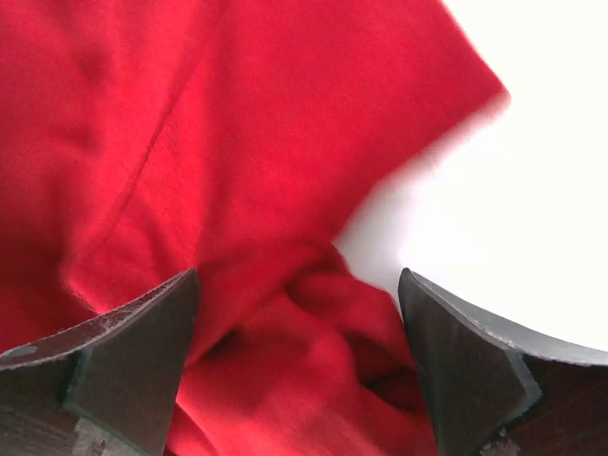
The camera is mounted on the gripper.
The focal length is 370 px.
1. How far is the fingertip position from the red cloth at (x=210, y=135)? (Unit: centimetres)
about 6.8 centimeters
